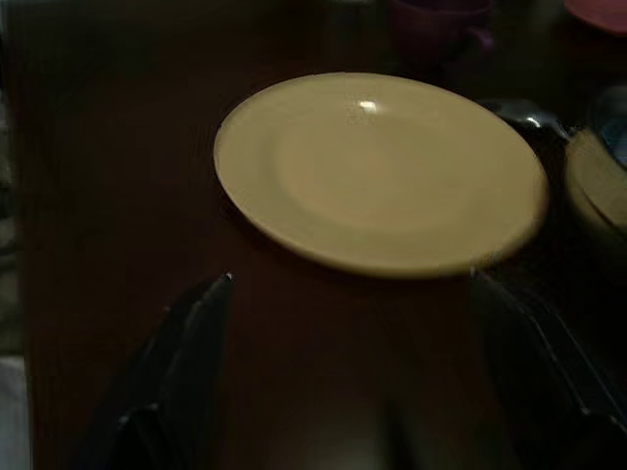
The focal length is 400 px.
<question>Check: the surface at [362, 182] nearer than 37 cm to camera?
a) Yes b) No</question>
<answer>a)</answer>
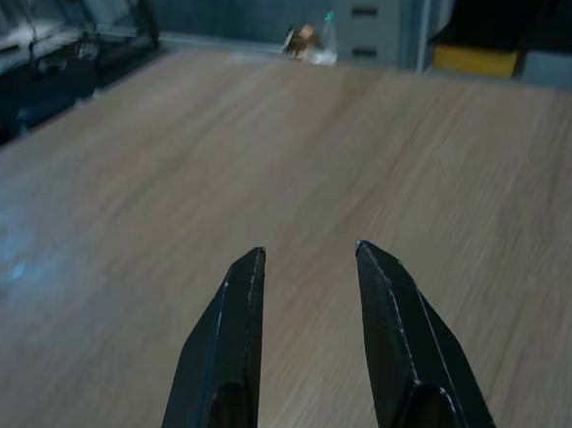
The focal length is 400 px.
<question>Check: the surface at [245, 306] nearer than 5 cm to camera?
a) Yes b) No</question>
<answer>b)</answer>
